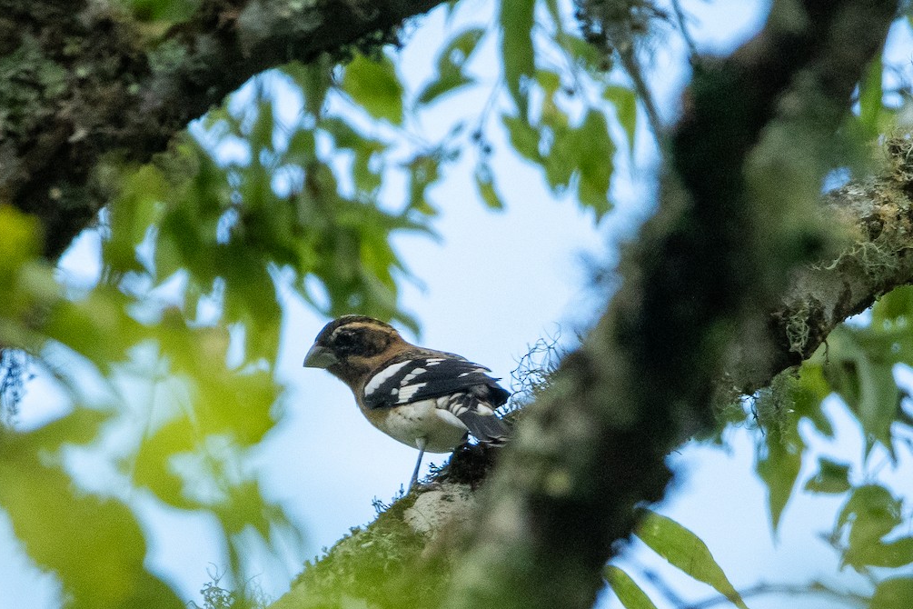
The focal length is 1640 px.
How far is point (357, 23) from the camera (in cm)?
86.5
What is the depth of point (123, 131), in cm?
82.3
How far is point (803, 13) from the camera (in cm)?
57.9
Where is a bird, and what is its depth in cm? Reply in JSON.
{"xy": [411, 387], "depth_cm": 123.7}
